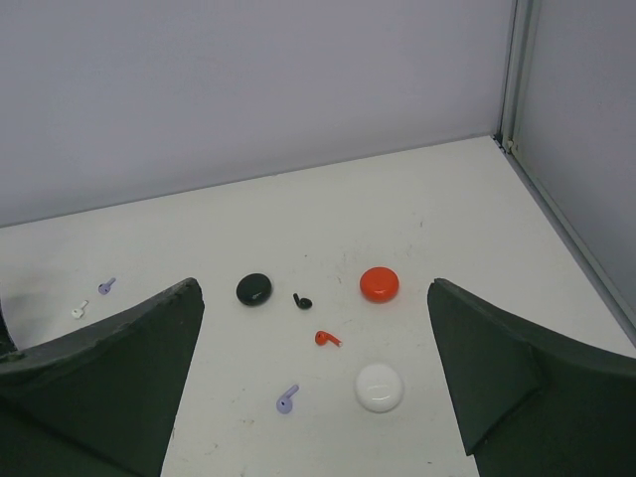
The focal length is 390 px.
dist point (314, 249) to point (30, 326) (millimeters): 449
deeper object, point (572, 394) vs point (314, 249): point (314, 249)
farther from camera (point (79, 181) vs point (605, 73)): point (79, 181)
